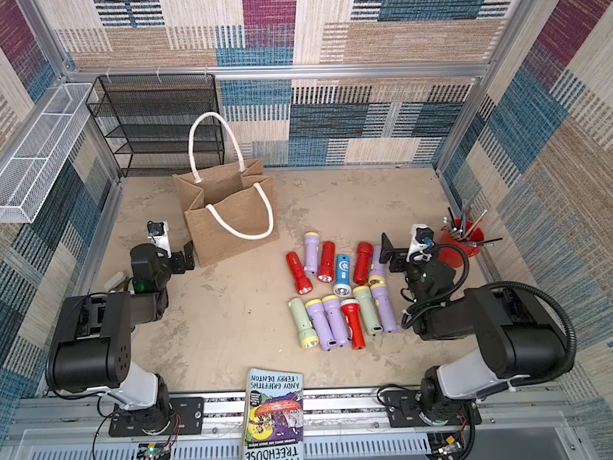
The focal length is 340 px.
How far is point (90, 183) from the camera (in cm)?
111.0
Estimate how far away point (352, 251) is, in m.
1.013
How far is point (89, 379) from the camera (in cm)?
44.7
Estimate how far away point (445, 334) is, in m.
0.653
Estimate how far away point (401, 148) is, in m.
1.219
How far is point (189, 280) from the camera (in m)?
0.965
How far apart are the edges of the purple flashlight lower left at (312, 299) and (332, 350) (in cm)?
12.8
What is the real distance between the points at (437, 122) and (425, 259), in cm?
57.3
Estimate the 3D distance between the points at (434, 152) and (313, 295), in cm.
71.9
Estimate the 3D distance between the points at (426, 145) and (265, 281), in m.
0.762
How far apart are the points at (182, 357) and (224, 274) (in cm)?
24.1
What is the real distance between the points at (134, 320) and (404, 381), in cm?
63.2
